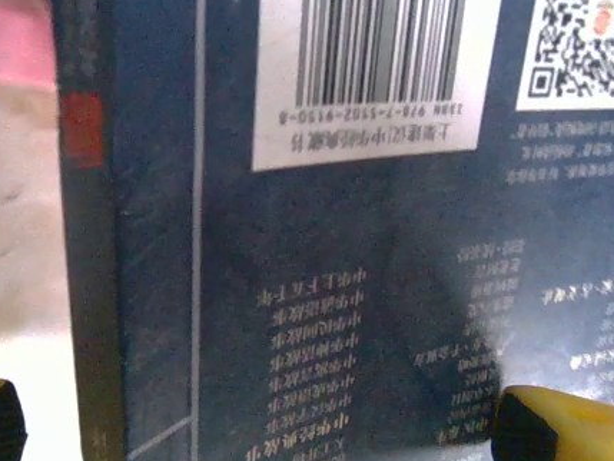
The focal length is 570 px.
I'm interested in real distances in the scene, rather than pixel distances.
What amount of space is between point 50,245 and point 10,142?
4.4 centimetres

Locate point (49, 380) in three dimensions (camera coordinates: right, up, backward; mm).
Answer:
(-106, -62, -225)

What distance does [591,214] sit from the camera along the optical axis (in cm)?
9.7

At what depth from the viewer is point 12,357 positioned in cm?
20.9

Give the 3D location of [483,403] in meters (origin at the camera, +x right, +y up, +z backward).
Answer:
(0.030, -0.029, -0.100)

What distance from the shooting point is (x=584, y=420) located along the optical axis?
82 mm

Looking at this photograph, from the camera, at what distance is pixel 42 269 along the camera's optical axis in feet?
0.71

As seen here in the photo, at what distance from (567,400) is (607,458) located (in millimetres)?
17

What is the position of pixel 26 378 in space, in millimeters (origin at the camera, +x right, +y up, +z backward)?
(-111, -59, -216)

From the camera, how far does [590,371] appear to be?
106mm

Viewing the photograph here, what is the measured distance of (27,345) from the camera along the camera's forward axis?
21.4cm

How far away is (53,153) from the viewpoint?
0.21 metres

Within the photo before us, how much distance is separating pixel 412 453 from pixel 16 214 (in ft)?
0.56

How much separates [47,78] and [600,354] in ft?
0.65

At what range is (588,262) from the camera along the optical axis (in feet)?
0.33

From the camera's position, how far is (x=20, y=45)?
19.2cm
